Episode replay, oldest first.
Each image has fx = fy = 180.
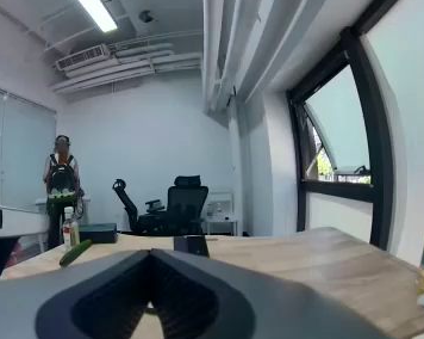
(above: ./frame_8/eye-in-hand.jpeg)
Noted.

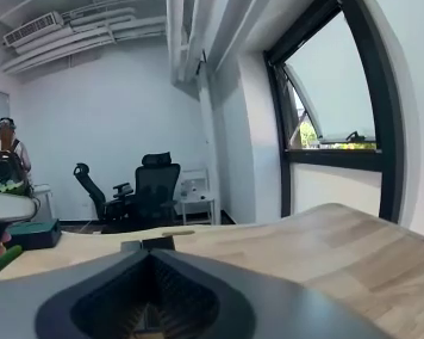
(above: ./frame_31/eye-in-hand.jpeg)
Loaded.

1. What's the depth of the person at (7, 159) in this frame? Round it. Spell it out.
seventy-three centimetres
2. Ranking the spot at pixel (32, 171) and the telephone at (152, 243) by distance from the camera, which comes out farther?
the spot at pixel (32, 171)
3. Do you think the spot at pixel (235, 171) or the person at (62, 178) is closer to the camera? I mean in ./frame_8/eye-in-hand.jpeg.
the person at (62, 178)
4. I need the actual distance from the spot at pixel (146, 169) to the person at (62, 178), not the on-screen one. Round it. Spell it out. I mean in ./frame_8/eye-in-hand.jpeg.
one hundred forty centimetres
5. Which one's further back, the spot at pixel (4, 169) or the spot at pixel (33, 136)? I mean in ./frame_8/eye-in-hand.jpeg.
the spot at pixel (33, 136)
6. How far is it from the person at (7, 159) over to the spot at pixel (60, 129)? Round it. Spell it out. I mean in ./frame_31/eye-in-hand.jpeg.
one hundred forty-seven centimetres
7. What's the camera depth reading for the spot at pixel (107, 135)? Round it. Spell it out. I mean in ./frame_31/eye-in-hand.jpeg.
two hundred ten centimetres
